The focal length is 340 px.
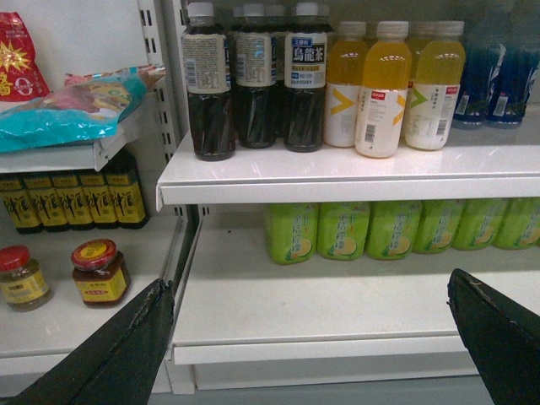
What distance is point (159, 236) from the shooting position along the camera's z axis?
0.810 meters

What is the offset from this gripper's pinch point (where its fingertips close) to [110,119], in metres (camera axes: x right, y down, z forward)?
(-0.214, -0.134, 0.323)

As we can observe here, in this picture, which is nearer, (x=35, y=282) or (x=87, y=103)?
(x=87, y=103)

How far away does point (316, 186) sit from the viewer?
1.541 ft

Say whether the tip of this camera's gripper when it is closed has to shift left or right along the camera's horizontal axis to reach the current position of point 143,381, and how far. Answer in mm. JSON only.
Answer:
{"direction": "left", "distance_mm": 41}

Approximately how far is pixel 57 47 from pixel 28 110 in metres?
0.352

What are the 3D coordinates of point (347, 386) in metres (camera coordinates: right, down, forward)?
(0.141, 0.356, 0.675)

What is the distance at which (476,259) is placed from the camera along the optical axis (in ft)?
2.377

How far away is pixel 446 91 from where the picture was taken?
1.651 ft

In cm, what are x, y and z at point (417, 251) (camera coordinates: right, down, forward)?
(30.4, 9.3, 73.2)

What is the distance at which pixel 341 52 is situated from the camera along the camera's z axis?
0.506 m

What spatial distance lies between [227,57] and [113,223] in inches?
21.12

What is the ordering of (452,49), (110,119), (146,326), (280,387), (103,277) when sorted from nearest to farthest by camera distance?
1. (146,326)
2. (110,119)
3. (452,49)
4. (103,277)
5. (280,387)

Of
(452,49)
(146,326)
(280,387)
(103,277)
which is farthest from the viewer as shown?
(280,387)

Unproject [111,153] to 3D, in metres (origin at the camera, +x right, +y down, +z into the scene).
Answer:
(-0.236, -0.080, 0.488)

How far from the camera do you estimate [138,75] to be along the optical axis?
635mm

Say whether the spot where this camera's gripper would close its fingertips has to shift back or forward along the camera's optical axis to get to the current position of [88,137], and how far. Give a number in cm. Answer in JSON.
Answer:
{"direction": "forward", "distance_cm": 29.8}

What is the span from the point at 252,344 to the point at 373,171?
1.101 ft

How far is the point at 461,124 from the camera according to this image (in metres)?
0.665

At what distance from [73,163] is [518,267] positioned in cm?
82.5

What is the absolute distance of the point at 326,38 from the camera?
493 millimetres

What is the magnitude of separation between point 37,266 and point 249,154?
428mm

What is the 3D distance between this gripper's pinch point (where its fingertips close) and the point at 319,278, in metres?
0.593

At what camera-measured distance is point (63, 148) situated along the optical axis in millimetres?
416

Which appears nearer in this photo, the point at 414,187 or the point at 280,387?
the point at 414,187

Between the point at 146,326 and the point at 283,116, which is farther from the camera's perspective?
the point at 283,116

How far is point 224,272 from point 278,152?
0.932 feet
